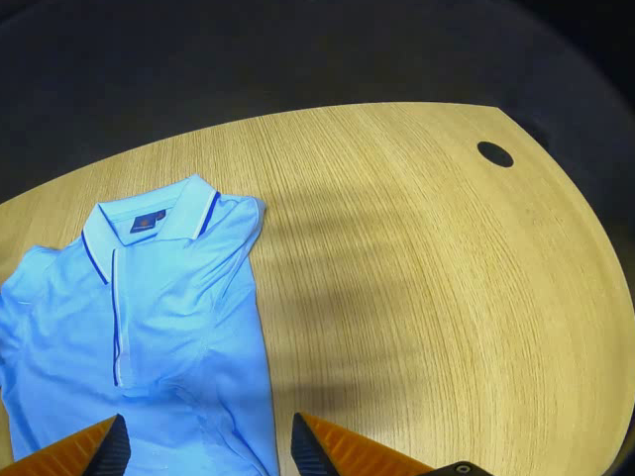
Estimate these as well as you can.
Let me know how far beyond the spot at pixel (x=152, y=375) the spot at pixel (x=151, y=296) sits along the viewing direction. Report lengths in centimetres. 4.5 centimeters
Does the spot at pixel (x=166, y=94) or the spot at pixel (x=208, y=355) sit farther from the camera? the spot at pixel (x=166, y=94)
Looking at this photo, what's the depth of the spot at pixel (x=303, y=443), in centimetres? 11.1 centimeters
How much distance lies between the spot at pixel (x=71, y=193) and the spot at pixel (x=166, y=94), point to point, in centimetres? 21.7 centimeters
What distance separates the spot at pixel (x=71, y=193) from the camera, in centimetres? 34.9 centimeters
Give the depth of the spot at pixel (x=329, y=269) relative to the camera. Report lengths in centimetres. 26.9 centimeters
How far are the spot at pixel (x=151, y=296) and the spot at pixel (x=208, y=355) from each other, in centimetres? 8.2 centimeters
